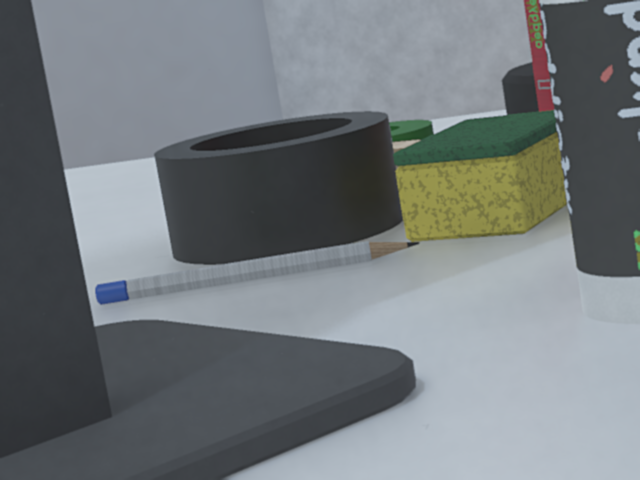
1. Is the sponge at x=482, y=178 further away from the camera than the spot at pixel x=149, y=199?
No.
2. Does the camera see the pencil at x=245, y=271 at a greater distance than the spot at pixel x=190, y=2?
No.
3. How much farther off is the spot at pixel x=428, y=89 than the spot at pixel x=304, y=321? Roughly is fine.
Roughly 4095 millimetres.
4. depth from camera for the spot at pixel x=483, y=164
Roughly is fine.
Roughly 692 millimetres.
5. What's the range from the camera to the spot at pixel x=266, y=226? Roughly is fine.
Roughly 727 millimetres.
6. what depth is the spot at pixel x=78, y=193 at
Roughly is fine.
Roughly 1055 millimetres.
7. Please compute the straight-line distance between the pencil at x=245, y=271 and the spot at pixel x=149, y=199. Roughly is fine.
Roughly 299 millimetres.
